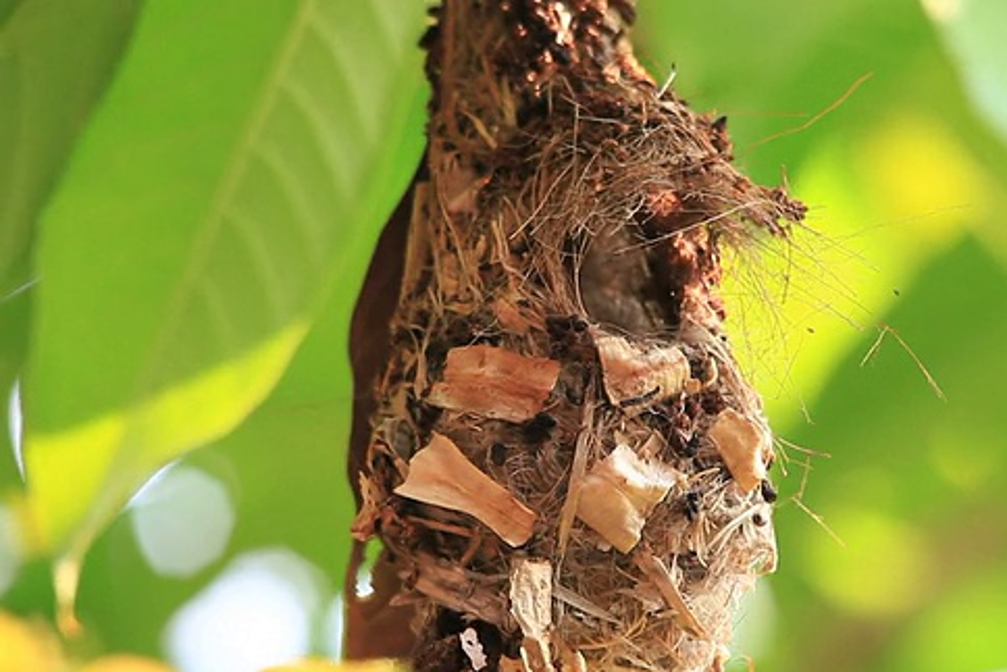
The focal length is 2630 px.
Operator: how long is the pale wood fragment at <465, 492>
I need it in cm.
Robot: About 2.1 centimeters
